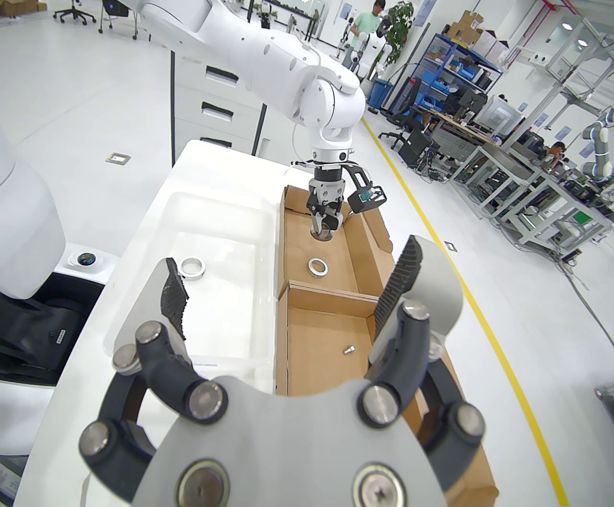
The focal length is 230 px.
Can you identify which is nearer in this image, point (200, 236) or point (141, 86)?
point (200, 236)

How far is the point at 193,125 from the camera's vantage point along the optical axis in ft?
3.266

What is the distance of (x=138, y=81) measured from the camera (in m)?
2.574

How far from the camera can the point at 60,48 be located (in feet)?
8.492

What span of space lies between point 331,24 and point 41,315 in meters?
7.335

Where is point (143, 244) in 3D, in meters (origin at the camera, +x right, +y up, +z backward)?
(-0.294, 0.001, -0.444)

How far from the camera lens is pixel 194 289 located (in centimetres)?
42.3

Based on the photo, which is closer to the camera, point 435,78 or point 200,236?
point 200,236

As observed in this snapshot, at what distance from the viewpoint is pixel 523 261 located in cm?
274.5

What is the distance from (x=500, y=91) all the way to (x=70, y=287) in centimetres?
691.8

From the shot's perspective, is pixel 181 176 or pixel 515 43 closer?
pixel 181 176

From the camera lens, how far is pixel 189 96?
2.993 ft

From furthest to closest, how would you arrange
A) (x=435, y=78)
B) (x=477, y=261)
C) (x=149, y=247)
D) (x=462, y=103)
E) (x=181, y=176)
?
(x=435, y=78)
(x=462, y=103)
(x=477, y=261)
(x=181, y=176)
(x=149, y=247)

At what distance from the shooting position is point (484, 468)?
401 millimetres

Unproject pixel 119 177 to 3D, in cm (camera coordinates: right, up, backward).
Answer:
(-120.8, 46.0, -156.1)

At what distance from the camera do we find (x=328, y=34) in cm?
537.8

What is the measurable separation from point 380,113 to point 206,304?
224.00 inches

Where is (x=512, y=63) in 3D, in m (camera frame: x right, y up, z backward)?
(4.398, 3.661, -4.138)

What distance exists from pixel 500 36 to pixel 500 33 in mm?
58

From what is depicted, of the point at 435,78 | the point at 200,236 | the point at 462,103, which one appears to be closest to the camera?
the point at 200,236

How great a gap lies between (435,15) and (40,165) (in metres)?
6.161

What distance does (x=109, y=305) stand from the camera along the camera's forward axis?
355 millimetres

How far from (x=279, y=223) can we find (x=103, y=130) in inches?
85.62
